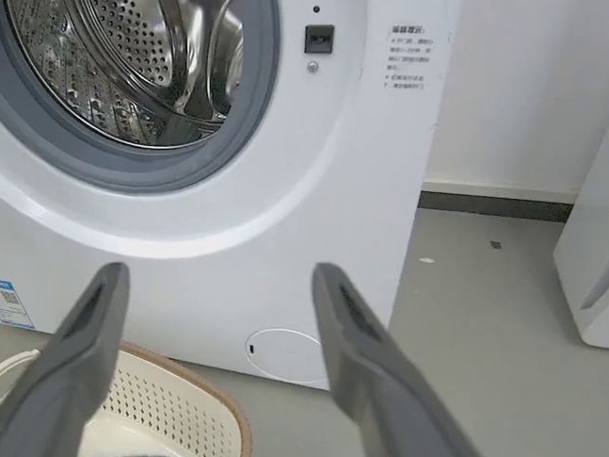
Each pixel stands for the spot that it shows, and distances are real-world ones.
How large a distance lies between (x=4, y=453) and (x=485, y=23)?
3.008ft

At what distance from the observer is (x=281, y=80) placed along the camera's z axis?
410 mm

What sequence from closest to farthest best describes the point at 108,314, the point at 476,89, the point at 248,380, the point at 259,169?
1. the point at 108,314
2. the point at 259,169
3. the point at 248,380
4. the point at 476,89

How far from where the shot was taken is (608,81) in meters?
0.86

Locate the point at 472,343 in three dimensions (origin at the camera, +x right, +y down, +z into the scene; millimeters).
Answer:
(254, 179, 769)

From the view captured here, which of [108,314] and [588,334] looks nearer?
[108,314]

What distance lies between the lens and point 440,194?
1020mm

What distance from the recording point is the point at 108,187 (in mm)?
504

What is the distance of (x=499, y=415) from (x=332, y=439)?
22.9 centimetres

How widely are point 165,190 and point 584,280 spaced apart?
64.0cm

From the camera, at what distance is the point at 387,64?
1.221ft

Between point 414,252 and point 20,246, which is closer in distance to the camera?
point 20,246

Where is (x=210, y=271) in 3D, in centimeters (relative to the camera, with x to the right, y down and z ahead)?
(-11.0, 5.0, 53.4)

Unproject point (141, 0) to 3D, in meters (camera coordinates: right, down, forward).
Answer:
(-0.266, -0.377, 0.736)

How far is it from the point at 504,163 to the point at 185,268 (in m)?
0.69

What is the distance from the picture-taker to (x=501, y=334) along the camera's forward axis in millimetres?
785

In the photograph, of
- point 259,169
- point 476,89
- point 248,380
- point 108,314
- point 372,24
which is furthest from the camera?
point 476,89

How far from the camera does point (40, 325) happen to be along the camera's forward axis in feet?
2.19

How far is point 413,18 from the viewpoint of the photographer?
1.155 ft

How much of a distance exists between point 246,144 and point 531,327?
23.13 inches

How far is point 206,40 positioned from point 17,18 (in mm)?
328

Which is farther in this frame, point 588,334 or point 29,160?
point 588,334

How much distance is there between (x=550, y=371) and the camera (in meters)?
0.73
